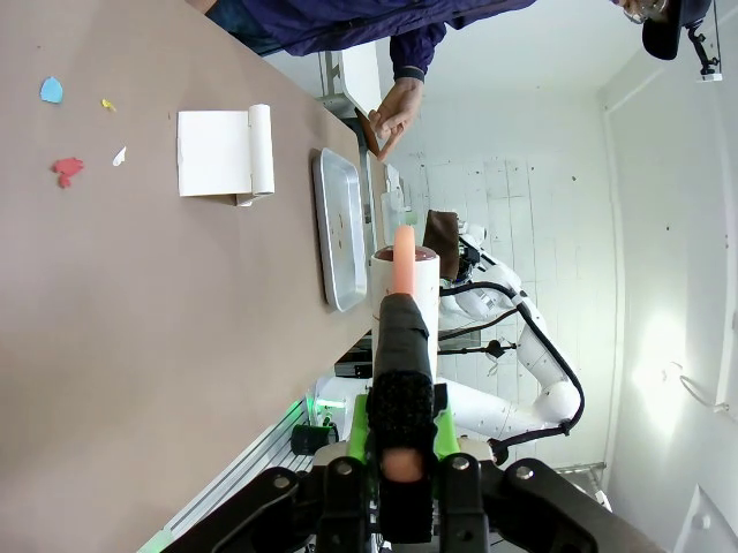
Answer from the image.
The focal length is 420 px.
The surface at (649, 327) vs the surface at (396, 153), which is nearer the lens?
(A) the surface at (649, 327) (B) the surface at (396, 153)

A

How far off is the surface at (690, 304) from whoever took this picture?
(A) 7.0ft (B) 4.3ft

A

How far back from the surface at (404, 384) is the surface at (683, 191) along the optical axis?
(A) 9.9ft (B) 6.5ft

B

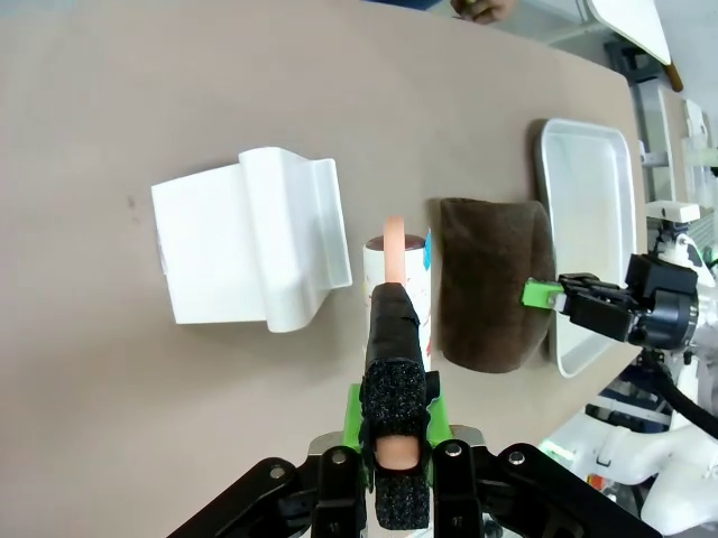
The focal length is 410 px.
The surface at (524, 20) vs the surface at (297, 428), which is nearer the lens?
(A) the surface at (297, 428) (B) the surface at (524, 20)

A

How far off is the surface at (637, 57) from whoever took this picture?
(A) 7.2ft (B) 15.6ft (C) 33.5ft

A

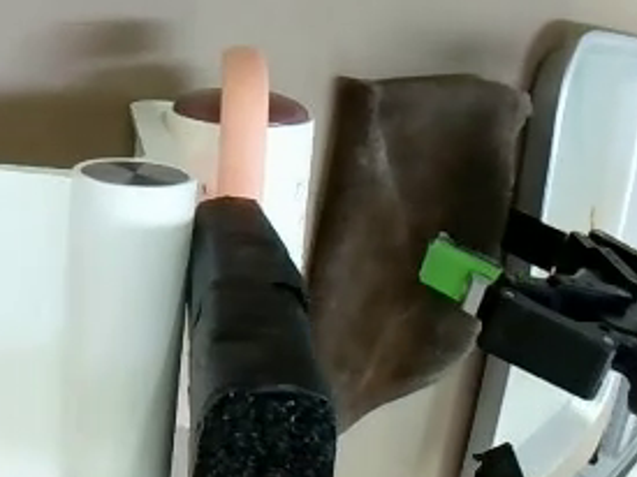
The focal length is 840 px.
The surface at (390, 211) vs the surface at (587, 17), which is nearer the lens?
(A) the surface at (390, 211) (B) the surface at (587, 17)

A

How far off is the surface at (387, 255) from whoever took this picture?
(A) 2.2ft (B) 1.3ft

B

